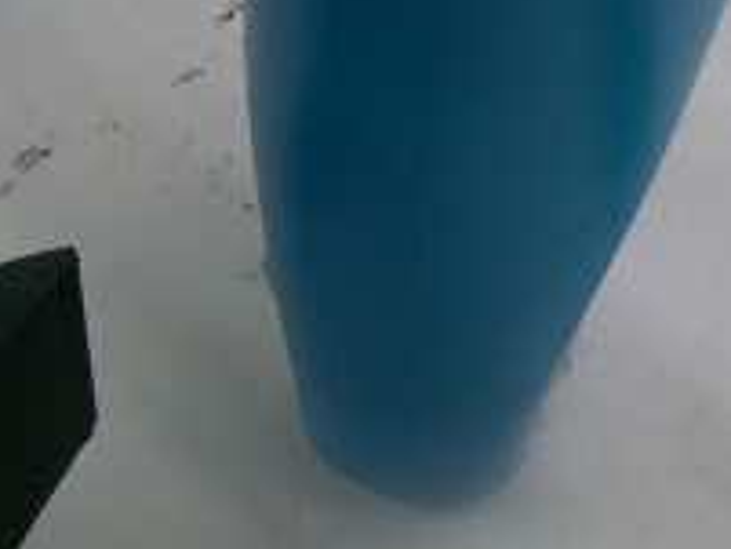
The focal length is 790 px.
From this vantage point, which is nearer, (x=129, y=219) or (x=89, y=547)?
(x=89, y=547)

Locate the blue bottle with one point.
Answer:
(474, 125)

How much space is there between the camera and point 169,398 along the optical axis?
0.527 ft

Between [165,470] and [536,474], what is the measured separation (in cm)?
7.0

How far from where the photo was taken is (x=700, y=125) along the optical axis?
19.0 centimetres

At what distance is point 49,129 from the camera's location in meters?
0.197

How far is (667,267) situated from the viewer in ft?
0.561

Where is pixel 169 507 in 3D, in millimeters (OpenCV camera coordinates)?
(-36, 43, 150)

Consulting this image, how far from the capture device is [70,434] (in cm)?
8.9

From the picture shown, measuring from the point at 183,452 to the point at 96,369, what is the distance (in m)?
0.027

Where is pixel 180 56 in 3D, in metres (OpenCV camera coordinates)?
(-0.049, -0.058, 0.207)

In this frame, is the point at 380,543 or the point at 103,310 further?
the point at 103,310

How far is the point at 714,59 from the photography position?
201 millimetres

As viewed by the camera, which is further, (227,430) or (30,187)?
(30,187)

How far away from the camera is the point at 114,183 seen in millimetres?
187

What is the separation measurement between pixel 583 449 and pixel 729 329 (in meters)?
0.042

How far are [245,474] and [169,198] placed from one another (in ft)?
0.224

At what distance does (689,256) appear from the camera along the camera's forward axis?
17.2 centimetres
